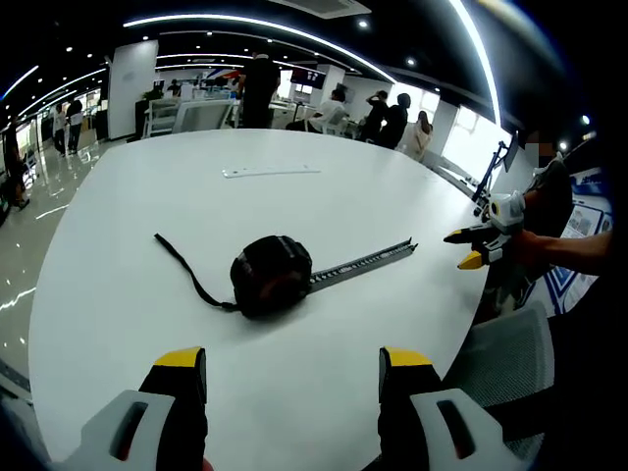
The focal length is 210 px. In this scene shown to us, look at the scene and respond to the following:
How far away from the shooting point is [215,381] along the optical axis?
15.8 cm

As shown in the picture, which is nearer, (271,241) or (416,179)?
(271,241)

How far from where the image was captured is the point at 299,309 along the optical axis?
0.799 ft

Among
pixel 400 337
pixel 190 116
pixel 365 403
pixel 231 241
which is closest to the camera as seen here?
pixel 365 403

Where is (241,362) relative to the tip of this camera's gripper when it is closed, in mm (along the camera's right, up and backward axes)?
(-63, -57, -65)

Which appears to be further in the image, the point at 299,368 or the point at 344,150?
the point at 344,150

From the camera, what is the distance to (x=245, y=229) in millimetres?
330

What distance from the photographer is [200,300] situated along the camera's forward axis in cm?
21.9

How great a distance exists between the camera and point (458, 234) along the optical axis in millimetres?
327

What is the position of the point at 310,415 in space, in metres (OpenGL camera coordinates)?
(0.009, -0.161, -0.152)

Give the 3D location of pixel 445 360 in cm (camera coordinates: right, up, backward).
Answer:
(21.2, -16.4, -21.5)

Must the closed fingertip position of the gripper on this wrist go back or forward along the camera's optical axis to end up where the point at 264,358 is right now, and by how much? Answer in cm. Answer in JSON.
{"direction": "forward", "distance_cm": 7.4}

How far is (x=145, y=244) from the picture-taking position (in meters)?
0.253

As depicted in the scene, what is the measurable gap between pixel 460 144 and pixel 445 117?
0.790 meters

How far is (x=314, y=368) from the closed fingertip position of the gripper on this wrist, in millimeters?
103

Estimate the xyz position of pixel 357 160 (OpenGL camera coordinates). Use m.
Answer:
(0.250, 0.388, -0.834)

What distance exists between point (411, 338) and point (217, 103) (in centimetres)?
128.9

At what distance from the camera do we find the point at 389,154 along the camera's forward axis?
1.234 m

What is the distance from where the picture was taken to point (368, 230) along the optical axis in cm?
41.1

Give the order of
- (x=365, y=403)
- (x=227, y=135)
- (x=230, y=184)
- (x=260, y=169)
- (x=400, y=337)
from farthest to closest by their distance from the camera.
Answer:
(x=227, y=135) > (x=260, y=169) > (x=230, y=184) > (x=400, y=337) > (x=365, y=403)

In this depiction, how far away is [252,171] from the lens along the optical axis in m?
0.501

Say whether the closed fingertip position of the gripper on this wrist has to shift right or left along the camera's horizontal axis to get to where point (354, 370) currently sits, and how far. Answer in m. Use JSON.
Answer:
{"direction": "right", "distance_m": 0.056}

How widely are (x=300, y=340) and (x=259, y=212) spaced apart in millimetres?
242

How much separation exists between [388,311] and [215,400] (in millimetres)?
244

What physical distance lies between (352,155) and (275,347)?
906 millimetres

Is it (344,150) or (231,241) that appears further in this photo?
(344,150)

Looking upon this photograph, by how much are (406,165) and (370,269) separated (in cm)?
112.9
